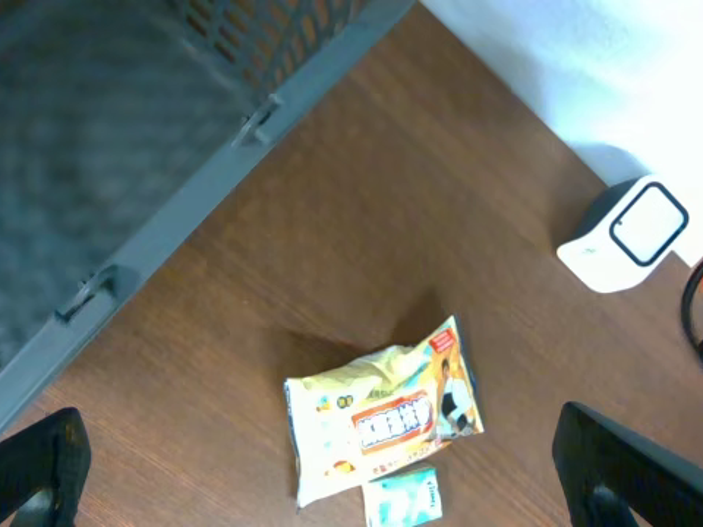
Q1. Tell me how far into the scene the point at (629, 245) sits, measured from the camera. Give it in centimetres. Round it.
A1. 57

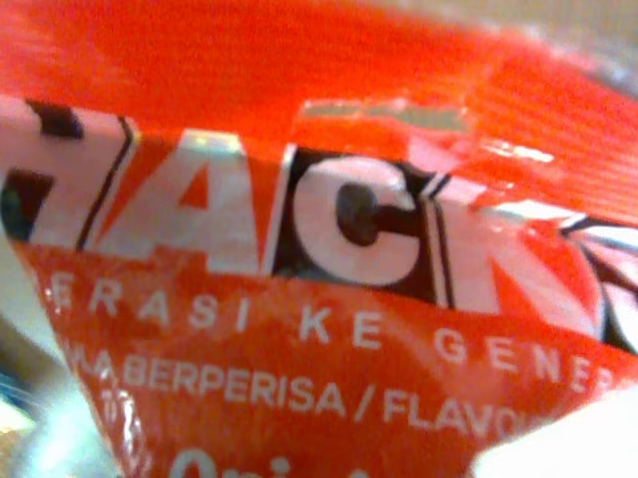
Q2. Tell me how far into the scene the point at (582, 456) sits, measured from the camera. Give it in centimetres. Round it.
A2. 19

